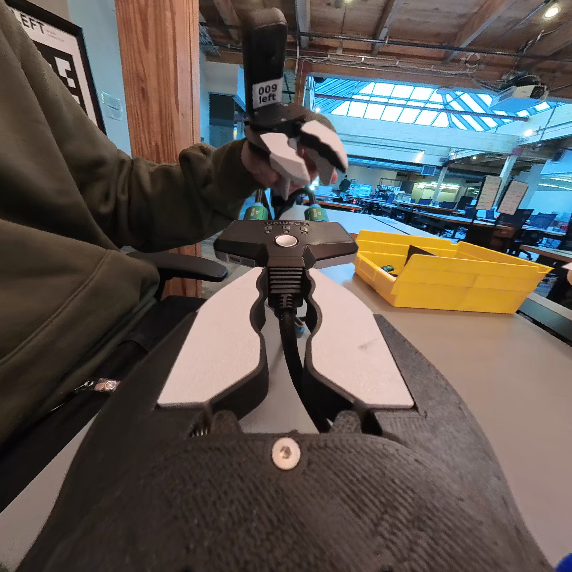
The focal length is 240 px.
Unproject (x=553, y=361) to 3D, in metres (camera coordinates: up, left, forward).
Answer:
(-0.106, -0.374, 0.336)

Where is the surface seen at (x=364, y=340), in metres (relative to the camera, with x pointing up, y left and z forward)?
(-0.019, -0.027, 0.082)

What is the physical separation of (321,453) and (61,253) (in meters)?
0.273

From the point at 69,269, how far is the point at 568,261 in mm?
2380

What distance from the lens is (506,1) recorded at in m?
2.826

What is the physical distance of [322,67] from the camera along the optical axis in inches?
176.17

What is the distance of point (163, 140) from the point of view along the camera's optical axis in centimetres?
79.0

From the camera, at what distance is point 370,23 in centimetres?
387.0

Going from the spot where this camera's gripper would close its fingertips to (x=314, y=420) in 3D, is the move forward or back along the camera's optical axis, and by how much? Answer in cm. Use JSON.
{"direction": "back", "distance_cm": 3.2}

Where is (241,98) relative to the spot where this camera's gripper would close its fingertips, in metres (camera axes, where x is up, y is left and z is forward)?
(3.871, 0.923, 4.827)

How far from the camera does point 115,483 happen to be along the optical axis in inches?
1.93

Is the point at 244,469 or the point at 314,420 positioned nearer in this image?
the point at 244,469

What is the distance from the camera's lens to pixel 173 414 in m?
0.061

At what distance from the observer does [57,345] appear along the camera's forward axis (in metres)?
0.202

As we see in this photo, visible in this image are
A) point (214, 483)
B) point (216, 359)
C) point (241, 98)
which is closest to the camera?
point (214, 483)

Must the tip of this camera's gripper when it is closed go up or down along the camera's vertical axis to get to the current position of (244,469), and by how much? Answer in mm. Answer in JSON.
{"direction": "down", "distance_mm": 44}

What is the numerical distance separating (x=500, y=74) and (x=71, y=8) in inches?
243.16

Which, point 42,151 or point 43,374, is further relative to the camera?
point 42,151

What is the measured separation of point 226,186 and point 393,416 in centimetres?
39.1

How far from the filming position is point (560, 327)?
447 mm

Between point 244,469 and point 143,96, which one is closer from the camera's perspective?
point 244,469

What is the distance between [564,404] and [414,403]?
345 mm

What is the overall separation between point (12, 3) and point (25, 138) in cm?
69.6

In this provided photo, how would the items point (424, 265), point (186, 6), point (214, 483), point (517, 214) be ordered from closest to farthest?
point (214, 483) → point (424, 265) → point (186, 6) → point (517, 214)

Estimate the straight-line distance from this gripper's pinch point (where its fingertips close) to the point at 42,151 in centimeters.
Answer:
28.3

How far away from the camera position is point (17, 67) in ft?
0.710

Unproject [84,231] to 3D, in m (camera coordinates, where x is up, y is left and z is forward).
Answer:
(0.065, 0.240, 0.285)
